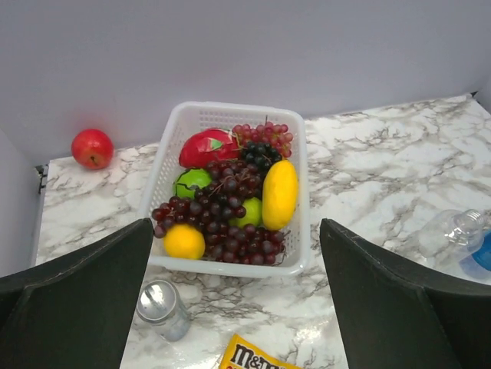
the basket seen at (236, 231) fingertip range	342 millimetres
